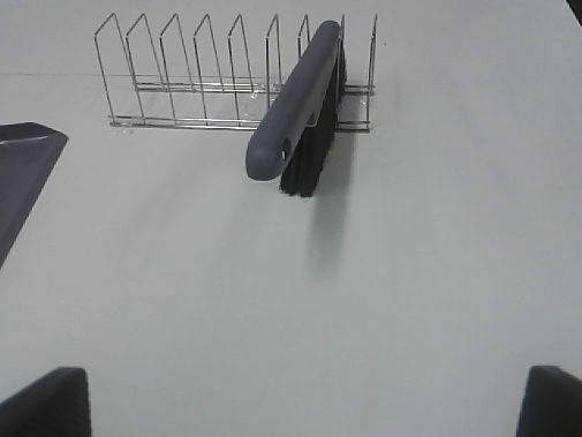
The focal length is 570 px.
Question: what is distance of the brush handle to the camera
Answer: Approximately 0.450 m.

